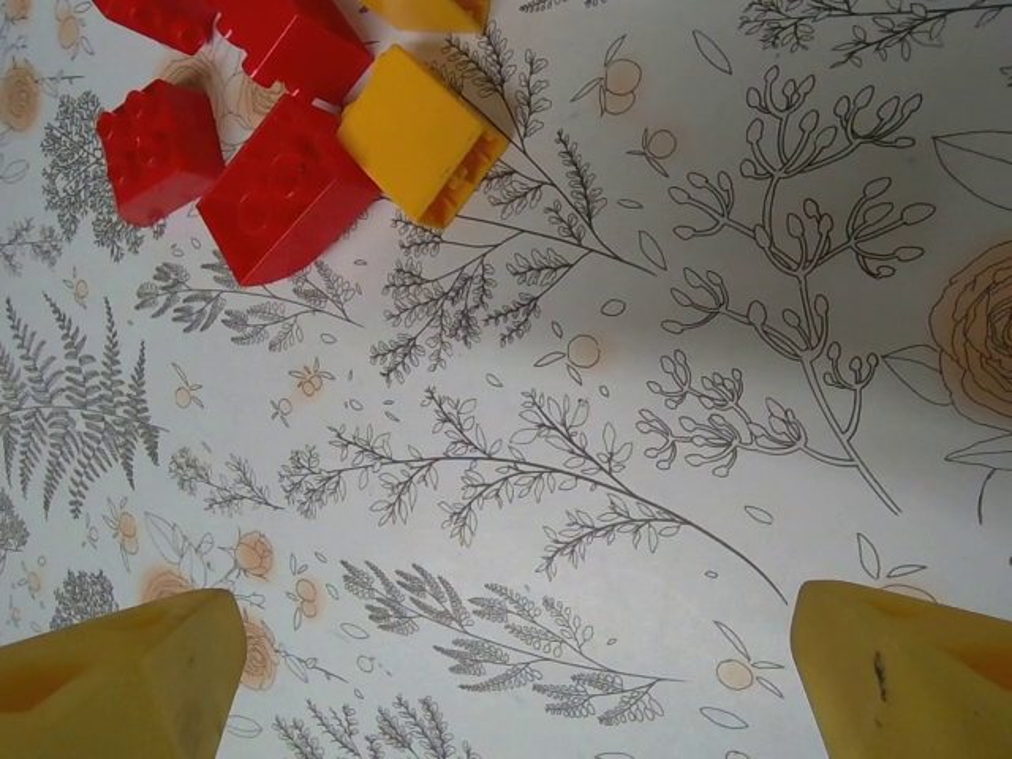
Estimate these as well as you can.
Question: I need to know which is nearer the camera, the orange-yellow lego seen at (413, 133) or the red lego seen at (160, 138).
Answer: It looks like the orange-yellow lego is nearer.

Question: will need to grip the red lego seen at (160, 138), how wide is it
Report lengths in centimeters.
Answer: About 3.8 centimeters across.

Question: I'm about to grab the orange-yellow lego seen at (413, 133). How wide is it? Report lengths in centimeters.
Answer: Approximately 4.0 centimeters.

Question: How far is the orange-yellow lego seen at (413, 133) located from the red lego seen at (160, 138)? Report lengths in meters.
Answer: It's about 0.097 meters.

